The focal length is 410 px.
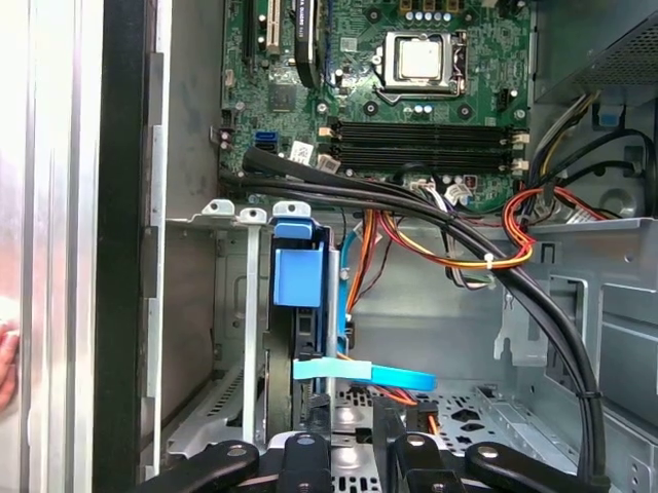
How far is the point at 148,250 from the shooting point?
0.178 m

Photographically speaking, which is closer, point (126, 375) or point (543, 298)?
point (126, 375)

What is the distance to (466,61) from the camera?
1.056 feet

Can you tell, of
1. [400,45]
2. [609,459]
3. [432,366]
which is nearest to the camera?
[609,459]

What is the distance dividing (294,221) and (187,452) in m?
0.121

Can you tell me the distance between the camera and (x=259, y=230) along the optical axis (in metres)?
0.192

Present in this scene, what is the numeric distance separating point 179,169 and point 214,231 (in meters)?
0.087

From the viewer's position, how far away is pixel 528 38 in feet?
1.061

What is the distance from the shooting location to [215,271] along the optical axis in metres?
0.340

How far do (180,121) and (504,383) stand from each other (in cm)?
32.0

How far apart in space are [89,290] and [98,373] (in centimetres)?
20.8

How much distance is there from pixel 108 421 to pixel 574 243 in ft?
0.899

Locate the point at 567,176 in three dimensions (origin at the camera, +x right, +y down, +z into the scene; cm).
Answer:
(18.7, -6.0, 31.7)

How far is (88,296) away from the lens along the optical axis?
1.149ft

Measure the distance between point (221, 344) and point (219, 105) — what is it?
197mm

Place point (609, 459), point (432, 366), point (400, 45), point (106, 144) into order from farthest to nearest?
point (432, 366), point (400, 45), point (609, 459), point (106, 144)

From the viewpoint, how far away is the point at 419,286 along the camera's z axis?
0.343 meters

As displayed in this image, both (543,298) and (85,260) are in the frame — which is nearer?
(543,298)

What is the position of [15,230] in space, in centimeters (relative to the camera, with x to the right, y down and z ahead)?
(-27.3, -1.9, 35.1)

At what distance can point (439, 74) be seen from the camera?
320 mm

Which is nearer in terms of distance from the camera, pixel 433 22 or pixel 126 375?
pixel 126 375

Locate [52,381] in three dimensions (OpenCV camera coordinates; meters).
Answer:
(-0.242, 0.114, 0.353)

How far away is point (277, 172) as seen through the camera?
0.262 m
